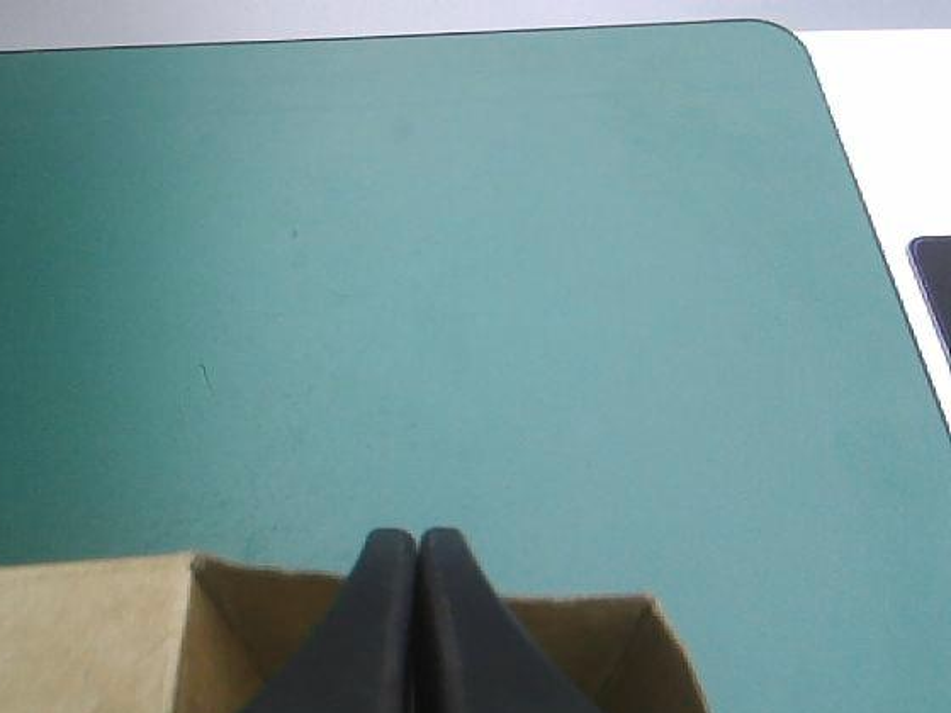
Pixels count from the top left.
Operator: Operator question: is the box @ x=17, y=664 on the right of the gripper?
A. No B. Yes
Robot: A
Operator: Estimate the vertical offset, in the gripper frame, from the end-effector axis to the box @ x=17, y=664.
A. 4.8 centimetres down B. 4.8 centimetres up
Robot: A
Operator: how far do the fingers have to go forward to get to the box @ x=17, y=664
A. 4.1 centimetres B. 2.8 centimetres
Robot: A
